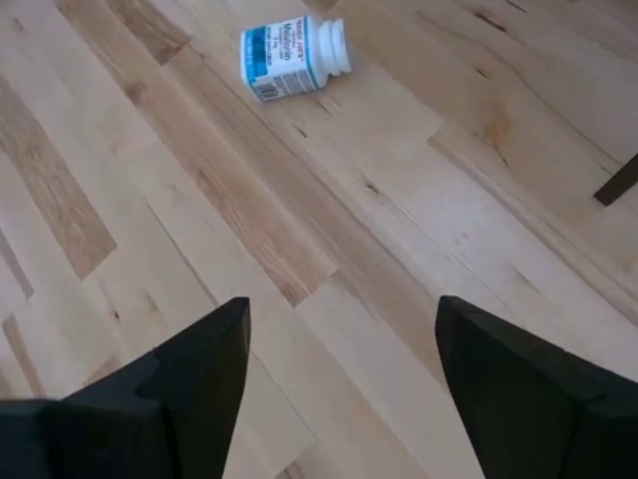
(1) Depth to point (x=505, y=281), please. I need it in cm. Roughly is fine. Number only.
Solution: 29
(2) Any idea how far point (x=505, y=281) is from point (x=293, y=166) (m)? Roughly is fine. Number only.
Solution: 0.18
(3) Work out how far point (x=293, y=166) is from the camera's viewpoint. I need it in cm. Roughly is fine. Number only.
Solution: 35
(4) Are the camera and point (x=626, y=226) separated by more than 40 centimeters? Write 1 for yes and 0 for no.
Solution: 0
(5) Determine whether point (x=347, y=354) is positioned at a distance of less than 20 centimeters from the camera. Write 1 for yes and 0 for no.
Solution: 0
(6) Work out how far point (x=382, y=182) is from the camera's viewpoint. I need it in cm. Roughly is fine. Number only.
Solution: 33
